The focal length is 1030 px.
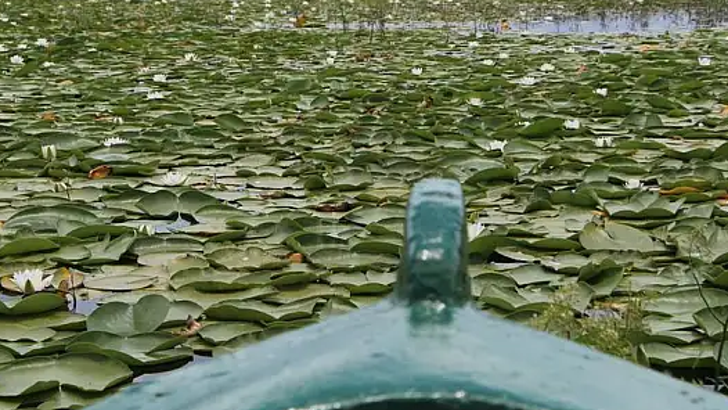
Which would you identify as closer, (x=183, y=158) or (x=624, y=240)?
(x=624, y=240)

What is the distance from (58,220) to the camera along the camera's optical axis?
2.56 metres

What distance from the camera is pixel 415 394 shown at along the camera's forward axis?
429mm

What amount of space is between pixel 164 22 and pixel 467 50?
3.03 metres

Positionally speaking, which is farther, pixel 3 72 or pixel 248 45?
pixel 248 45

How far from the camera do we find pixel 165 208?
8.80 feet

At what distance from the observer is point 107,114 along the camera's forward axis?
4182mm

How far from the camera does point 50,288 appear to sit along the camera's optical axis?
2.15 meters

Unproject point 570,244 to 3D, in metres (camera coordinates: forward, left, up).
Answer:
(2.31, -0.47, -0.09)

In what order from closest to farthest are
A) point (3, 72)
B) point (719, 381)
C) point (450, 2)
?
1. point (719, 381)
2. point (3, 72)
3. point (450, 2)

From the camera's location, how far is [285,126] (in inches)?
151

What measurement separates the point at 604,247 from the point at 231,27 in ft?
20.9

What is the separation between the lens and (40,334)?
1.91 metres

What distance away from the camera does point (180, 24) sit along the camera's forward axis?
27.4 ft

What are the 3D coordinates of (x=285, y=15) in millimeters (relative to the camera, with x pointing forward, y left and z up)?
(9562, 720, 1743)

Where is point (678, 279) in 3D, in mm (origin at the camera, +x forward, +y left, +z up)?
(2096, -651, -153)

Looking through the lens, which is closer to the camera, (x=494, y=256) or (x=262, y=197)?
(x=494, y=256)

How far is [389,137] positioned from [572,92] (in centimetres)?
132

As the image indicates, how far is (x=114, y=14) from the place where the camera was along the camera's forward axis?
9.07 meters

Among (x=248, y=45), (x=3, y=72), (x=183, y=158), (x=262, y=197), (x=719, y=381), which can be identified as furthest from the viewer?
(x=248, y=45)

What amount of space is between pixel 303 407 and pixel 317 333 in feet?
0.42

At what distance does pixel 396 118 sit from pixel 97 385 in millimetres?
2442

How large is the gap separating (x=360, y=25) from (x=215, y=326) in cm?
691
